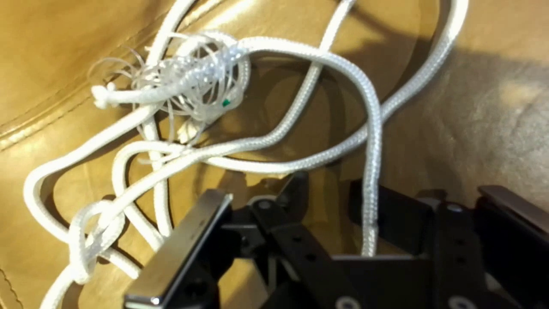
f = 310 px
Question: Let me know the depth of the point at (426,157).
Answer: approximately 15.4 cm

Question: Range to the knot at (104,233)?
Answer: approximately 16.3 cm

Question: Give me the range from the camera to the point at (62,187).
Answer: approximately 16.9 cm

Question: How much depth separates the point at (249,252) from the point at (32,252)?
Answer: approximately 5.2 cm

